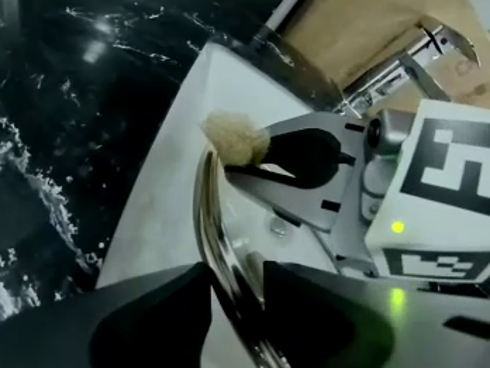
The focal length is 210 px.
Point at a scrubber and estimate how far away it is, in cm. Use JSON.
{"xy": [237, 138], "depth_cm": 15.2}
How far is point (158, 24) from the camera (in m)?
0.133
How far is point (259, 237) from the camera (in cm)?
28.0
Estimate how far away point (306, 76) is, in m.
0.249
